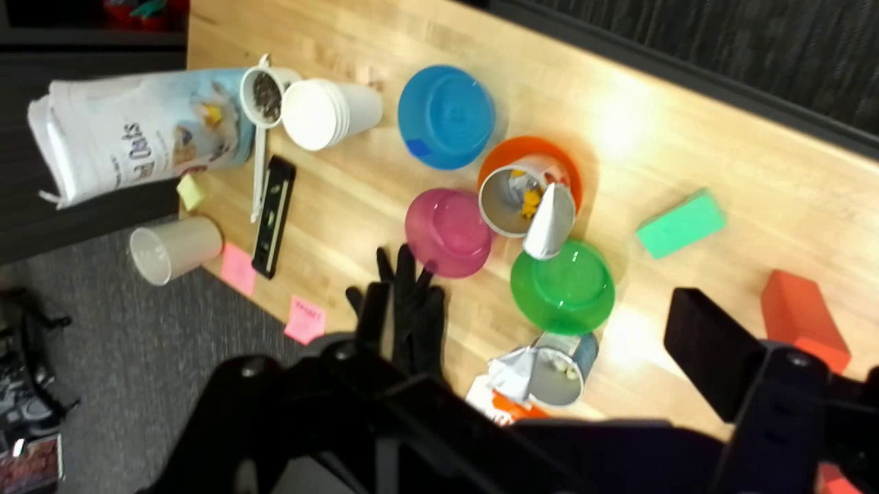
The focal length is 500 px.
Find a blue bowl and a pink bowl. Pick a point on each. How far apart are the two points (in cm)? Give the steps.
Blue bowl: at (446, 116), depth ≈ 61.8 cm
Pink bowl: at (449, 233), depth ≈ 67.1 cm
Offset across the image ≈ 14.3 cm
Depth offset = 67.1 - 61.8 = 5.3 cm
Straight-line distance = √(offset across the image² + depth offset²) = √(14.3² + 5.3²) = 15.3 cm
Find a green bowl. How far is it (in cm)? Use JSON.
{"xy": [564, 288], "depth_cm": 61.5}
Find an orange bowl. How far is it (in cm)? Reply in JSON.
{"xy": [532, 147], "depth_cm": 54.4}
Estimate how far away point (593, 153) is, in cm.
55.1
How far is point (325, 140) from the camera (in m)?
0.574
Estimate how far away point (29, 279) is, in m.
2.859
